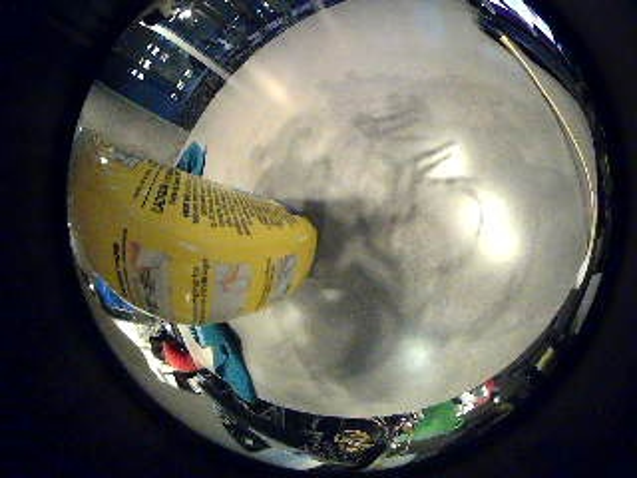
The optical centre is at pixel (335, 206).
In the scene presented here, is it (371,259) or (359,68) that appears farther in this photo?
(359,68)

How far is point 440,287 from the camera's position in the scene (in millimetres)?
68

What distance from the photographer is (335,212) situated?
0.10 meters

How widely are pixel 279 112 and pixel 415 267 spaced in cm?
21.3

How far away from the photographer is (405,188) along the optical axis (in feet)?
0.30

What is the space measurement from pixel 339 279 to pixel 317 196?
0.06 meters

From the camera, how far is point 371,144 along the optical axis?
4.22 inches

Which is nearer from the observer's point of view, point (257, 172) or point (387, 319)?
point (387, 319)

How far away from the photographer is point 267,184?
14.1 centimetres

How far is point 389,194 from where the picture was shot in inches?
3.69

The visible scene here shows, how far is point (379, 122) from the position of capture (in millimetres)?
109

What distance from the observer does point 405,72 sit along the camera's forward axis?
0.368 feet

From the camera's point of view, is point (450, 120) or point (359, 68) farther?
point (359, 68)

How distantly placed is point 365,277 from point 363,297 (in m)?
0.01

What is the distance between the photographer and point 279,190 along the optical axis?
13.2 centimetres

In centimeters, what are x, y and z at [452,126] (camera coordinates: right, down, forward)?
(8.3, -5.3, 8.5)

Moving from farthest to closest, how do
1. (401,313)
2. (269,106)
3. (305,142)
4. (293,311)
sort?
(269,106) → (305,142) → (293,311) → (401,313)

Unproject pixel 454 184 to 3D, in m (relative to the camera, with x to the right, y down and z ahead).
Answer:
(0.072, -0.009, 0.079)

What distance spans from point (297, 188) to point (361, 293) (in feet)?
0.30

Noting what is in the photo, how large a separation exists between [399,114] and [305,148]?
0.279 feet

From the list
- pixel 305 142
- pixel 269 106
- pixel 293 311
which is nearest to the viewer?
pixel 293 311

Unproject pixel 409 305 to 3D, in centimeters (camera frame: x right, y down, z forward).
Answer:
(4.2, 6.3, 7.2)

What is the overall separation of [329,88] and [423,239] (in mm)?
171
